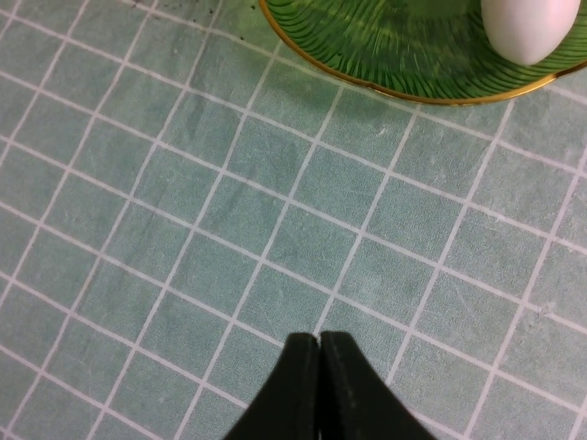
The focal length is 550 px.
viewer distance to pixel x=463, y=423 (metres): 0.295
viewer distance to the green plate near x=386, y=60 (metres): 0.340
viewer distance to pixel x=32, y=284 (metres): 0.359
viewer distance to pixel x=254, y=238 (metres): 0.337
